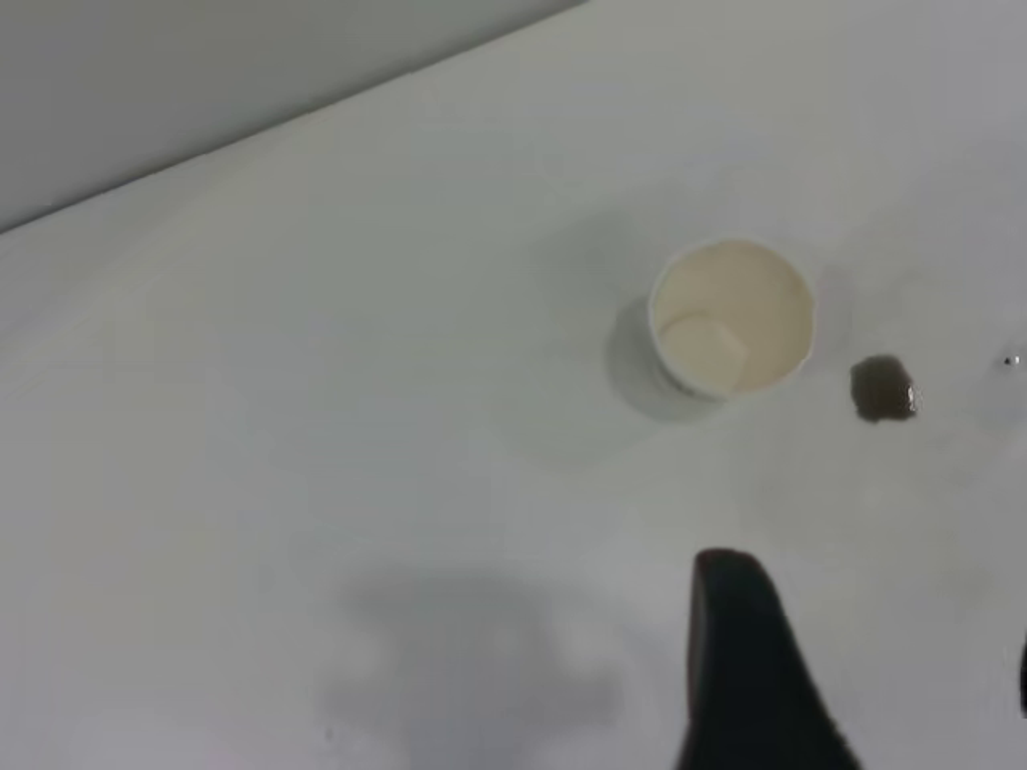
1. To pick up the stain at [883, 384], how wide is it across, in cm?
3.9 centimeters
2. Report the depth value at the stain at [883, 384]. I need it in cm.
62.8 centimeters
